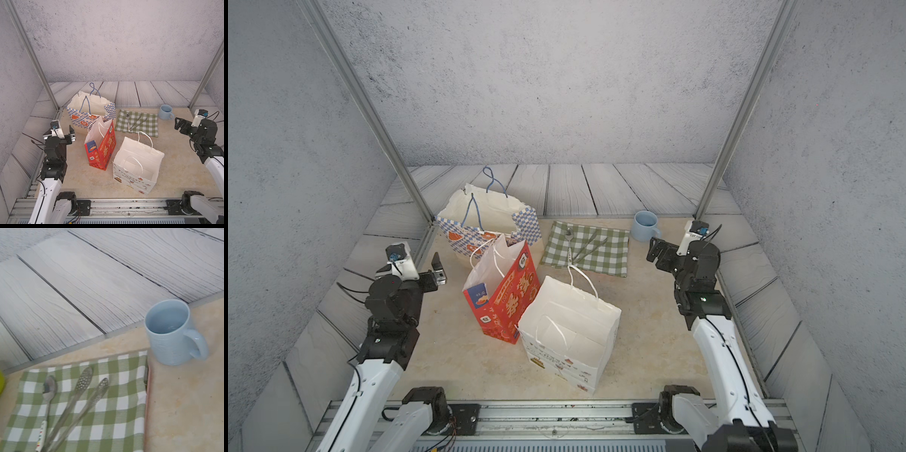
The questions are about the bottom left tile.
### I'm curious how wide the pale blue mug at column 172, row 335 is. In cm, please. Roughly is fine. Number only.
8

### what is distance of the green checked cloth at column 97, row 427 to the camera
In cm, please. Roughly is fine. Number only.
40

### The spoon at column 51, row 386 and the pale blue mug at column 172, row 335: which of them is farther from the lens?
spoon

